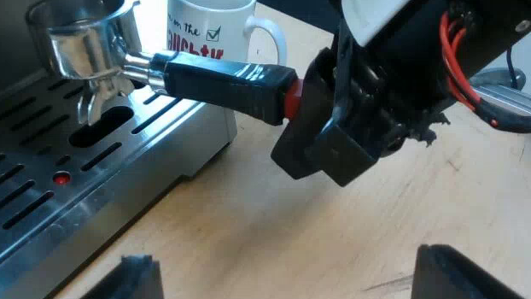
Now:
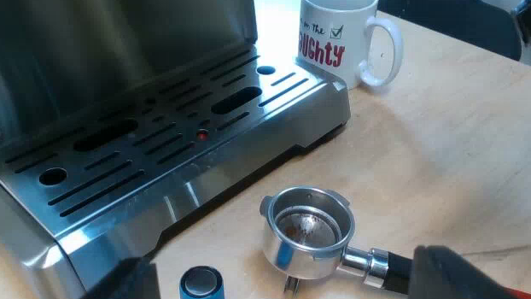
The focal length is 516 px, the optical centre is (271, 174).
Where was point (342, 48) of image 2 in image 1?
[221, 51]
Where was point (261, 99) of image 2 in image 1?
[134, 123]
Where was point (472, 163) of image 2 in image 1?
[365, 177]
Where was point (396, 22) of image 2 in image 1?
[267, 12]
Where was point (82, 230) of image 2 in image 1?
out of view
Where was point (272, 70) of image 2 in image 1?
[143, 83]
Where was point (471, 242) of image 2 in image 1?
[378, 271]
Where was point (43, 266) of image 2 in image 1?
out of view
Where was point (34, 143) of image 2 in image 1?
out of view
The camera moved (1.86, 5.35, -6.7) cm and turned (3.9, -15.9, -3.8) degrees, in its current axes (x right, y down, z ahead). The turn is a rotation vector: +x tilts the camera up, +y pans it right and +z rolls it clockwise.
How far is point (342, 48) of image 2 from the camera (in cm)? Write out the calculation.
Same point in image 1: (221, 51)
Lens distortion: small
Corrected for the turn = (221, 51) rotated by (-3.9, 15.9, 3.8) degrees = (372, 88)
Disparity in y = 88 - 48 = 40 px
Pixels from centre = 88 - 174 = -86 px
Depth = (focal length * move down - pixels from centre * move ahead) / disparity = (516 * 5.35 - (-86) * (-6.7)) / 40 = (2760.6 - 576.2) / 40 = 2184.4 / 40 = 54.6 cm
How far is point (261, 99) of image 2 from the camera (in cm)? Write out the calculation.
Same point in image 1: (134, 123)
Lens distortion: small
Corrected for the turn = (134, 123) rotated by (-3.9, 15.9, 3.8) degrees = (283, 156)
Disparity in y = 156 - 99 = 57 px
Pixels from centre = 156 - 174 = -18 px
Depth = (focal length * move down - pixels from centre * move ahead) / disparity = (516 * 5.35 - (-18) * (-6.7)) / 57 = (2760.6 - 120.6) / 57 = 2640 / 57 = 46.3 cm
